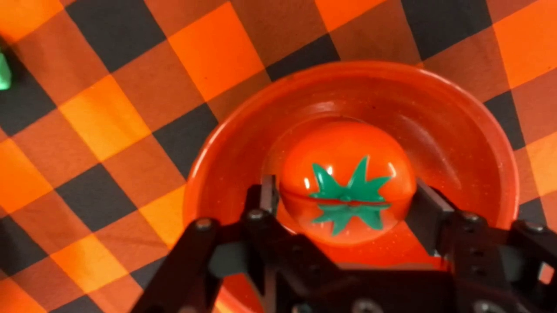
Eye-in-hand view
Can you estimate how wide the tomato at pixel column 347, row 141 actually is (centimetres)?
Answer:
6.0
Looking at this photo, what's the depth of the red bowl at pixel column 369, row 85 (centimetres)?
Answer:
14.2
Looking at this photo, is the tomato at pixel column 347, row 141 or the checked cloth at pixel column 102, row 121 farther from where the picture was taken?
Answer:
checked cloth
